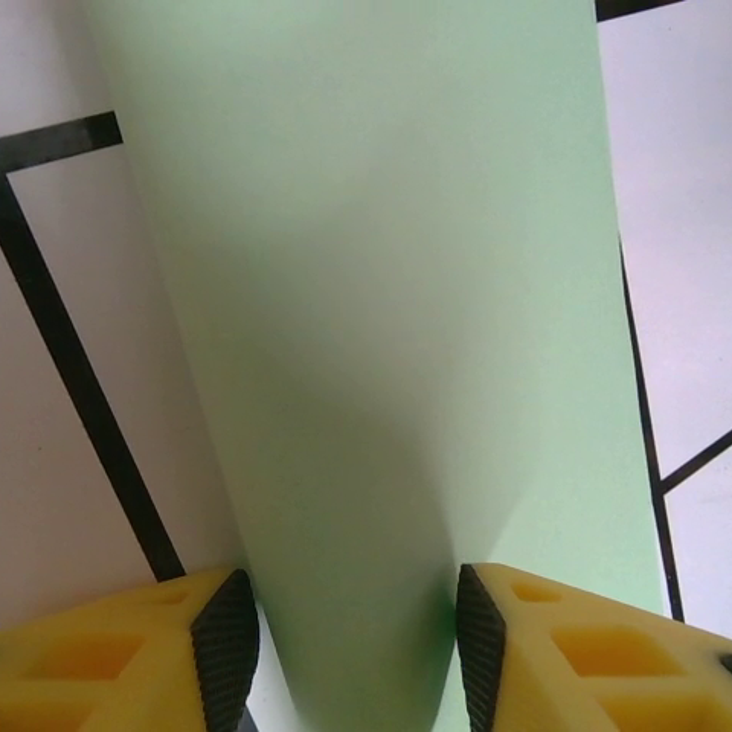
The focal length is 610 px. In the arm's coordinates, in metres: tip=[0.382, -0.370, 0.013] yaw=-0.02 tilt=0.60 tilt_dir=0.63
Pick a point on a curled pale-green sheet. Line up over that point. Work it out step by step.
Curled pale-green sheet: at (375, 179)
Spot straight below the gripper: (339, 580)
Offset right in the picture ≈ 0.006 m
Offset up in the picture ≈ 0.063 m
Picture right, in the arm's axes = (cos(yaw), sin(yaw)) = (cos(-0.02), sin(-0.02)) = (1.000, -0.020)
Picture up, in the arm's axes = (-sin(yaw), cos(yaw)) = (0.020, 1.000)
Move = offset right * picture right + offset up * picture up = 0.006 * (1.000, -0.020) + 0.063 * (0.020, 1.000) = (0.007, 0.063) m
Goal = tip + move = (0.382, -0.370) + (0.007, 0.063) = (0.389, -0.307) m
Distance to move = sqrt(0.007^2 + 0.063^2) = 0.063 m
Lined up already (within 0.02 m)? 0.063 >= 0.02, so no
